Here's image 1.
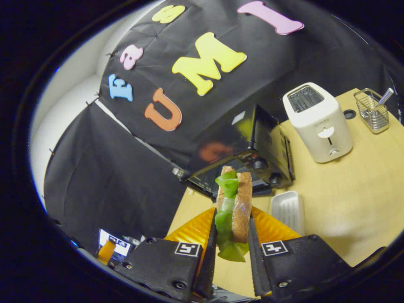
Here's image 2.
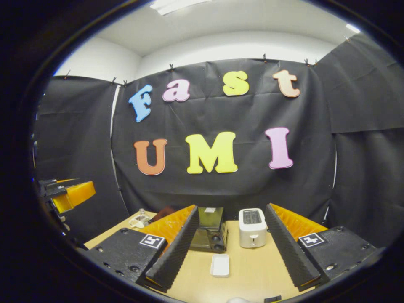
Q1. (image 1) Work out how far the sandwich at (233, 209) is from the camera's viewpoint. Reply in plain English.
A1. As far as I can tell, the sandwich at (233, 209) is 10.2 centimetres from the camera.

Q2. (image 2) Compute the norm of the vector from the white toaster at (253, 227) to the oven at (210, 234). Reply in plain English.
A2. The direct distance between the white toaster at (253, 227) and the oven at (210, 234) works out to 18.7 centimetres.

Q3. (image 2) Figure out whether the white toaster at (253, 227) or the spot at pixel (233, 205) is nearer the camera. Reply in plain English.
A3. Of the spot at pixel (233, 205) and the white toaster at (253, 227), nearest the camera position is the white toaster at (253, 227).

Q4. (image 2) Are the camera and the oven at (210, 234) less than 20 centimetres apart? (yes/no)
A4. no

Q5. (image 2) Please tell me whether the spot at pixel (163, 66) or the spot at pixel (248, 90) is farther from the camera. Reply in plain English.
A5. Comparing the spot at pixel (163, 66) with the spot at pixel (248, 90), the object at greater depth is the spot at pixel (163, 66).

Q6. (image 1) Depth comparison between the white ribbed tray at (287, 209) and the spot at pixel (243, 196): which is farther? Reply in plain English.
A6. Between the white ribbed tray at (287, 209) and the spot at pixel (243, 196), the greater distance from the camera belongs to the white ribbed tray at (287, 209).

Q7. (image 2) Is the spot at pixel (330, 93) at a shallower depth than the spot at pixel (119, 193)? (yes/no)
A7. yes

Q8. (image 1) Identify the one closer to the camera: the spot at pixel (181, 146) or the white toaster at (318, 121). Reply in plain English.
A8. Depth-wise, of the spot at pixel (181, 146) and the white toaster at (318, 121), the nearer is the white toaster at (318, 121).

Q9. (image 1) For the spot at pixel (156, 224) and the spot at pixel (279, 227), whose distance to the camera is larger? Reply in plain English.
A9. For the spot at pixel (156, 224) versus the spot at pixel (279, 227), the deeper object is the spot at pixel (156, 224).

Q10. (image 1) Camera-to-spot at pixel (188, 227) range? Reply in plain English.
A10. The camera depth at the spot at pixel (188, 227) is 9.5 centimetres.

